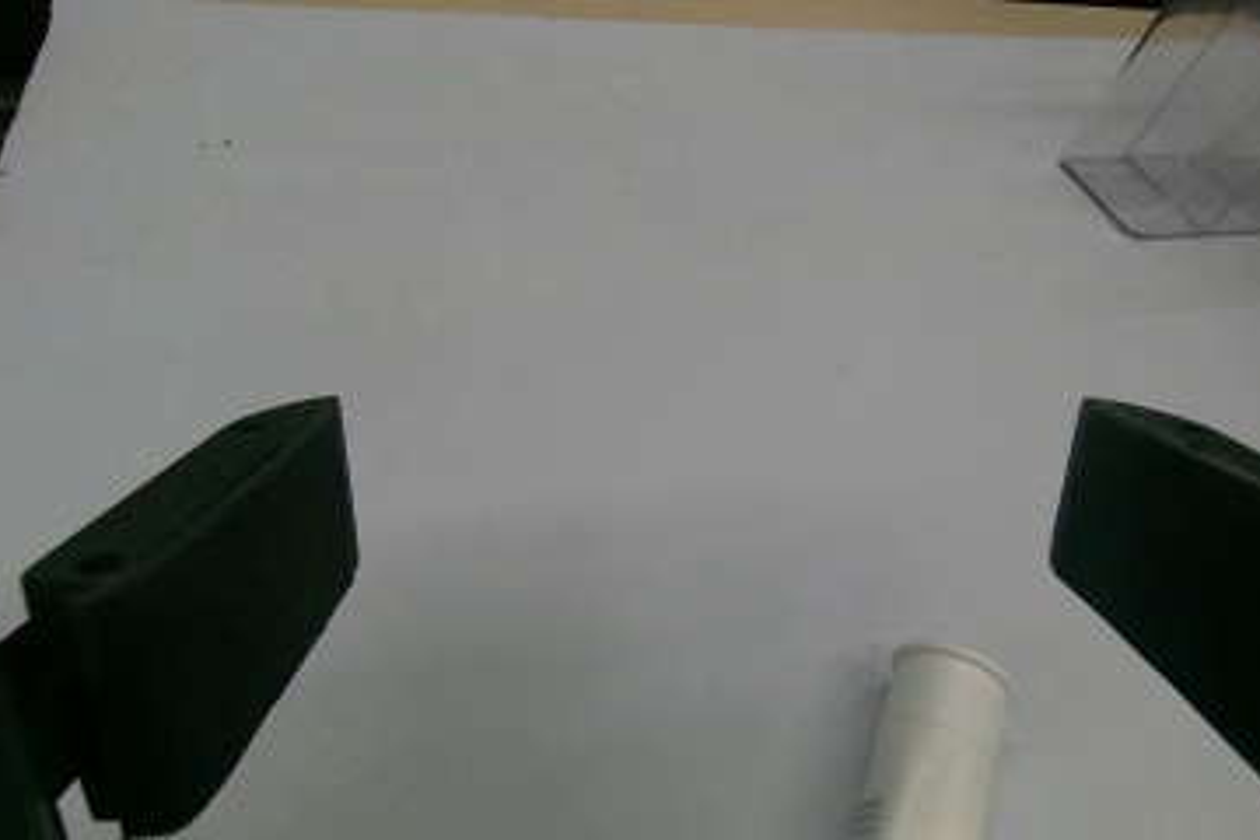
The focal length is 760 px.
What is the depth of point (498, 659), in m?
0.172
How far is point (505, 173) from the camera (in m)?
0.282
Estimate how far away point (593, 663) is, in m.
0.175
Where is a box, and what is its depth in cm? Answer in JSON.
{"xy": [1244, 145], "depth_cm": 31.0}
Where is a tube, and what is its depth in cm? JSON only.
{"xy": [936, 736], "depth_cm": 15.4}
